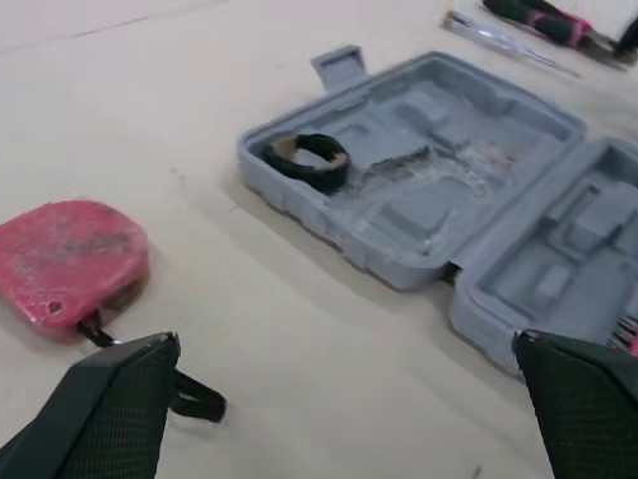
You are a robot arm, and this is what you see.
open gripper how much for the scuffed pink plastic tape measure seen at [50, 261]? Best guess: 56 mm.
